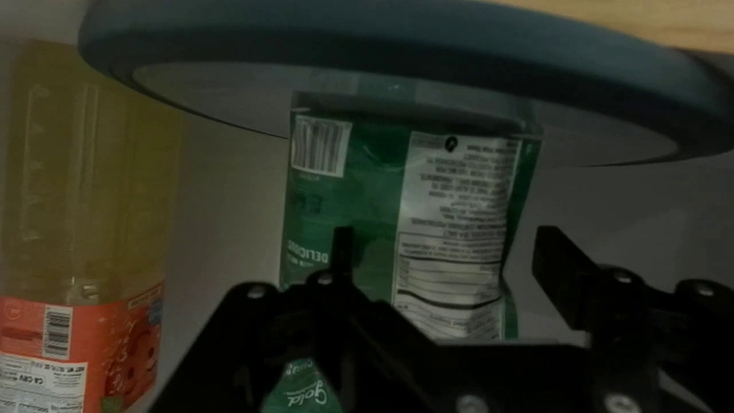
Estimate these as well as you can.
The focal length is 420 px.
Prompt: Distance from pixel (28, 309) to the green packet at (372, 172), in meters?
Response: 0.226

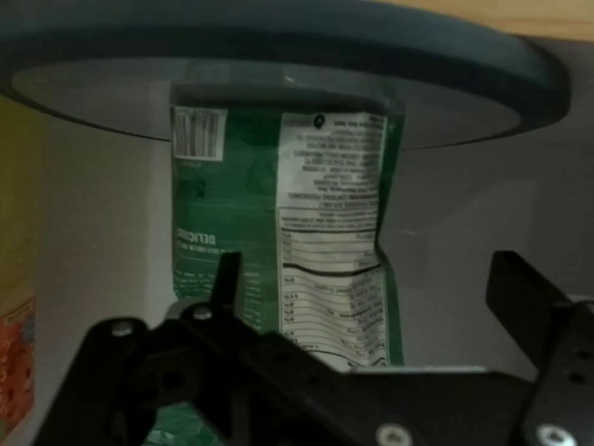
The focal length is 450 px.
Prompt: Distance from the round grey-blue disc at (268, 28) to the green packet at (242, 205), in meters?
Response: 0.086

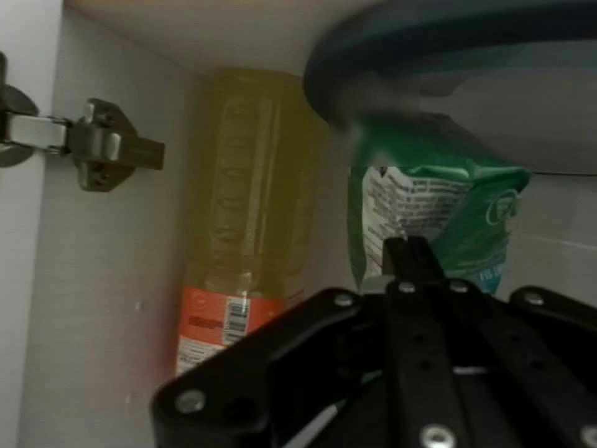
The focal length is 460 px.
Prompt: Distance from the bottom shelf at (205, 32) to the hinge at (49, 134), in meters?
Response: 0.091

